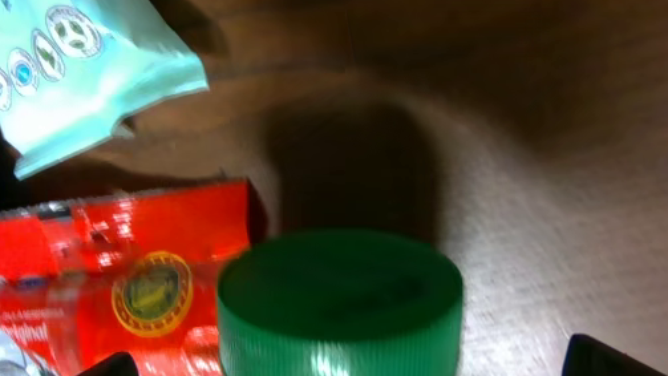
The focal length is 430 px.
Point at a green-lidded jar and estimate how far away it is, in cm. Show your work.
Location: (339, 319)
Edges: (221, 348), (458, 348)
Apparent span = 458 - 221 = 237 px
Real span: about 5.7 cm
Distance from the camera = focal length * real span / apparent span = 430 * 5.7 / 237 = 10.3 cm
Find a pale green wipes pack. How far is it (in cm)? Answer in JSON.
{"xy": [67, 55], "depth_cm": 11.7}
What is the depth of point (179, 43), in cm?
12.6
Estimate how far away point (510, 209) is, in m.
0.13
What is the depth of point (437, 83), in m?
0.13
